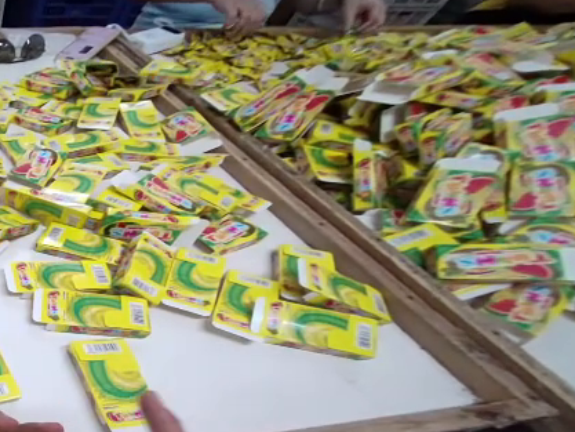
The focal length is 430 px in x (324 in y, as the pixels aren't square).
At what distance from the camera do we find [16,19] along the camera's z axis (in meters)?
2.383

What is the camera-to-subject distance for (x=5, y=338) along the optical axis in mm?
381

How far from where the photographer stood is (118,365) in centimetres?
40.6

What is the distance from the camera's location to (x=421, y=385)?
0.609 metres

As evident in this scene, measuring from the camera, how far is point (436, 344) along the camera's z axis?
2.192 ft
